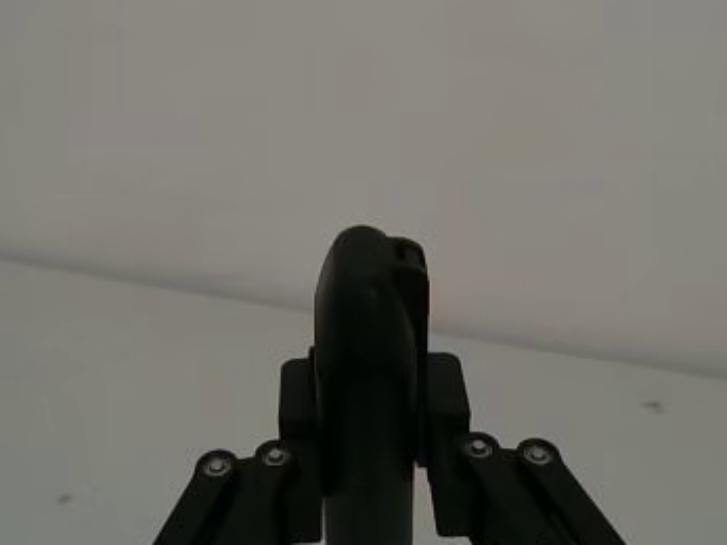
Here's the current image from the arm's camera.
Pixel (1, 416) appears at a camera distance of 39.8 centimeters.
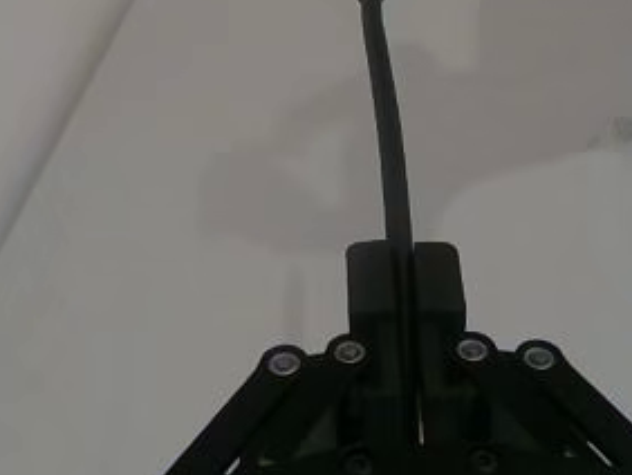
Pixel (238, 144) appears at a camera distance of 44.4 centimeters.
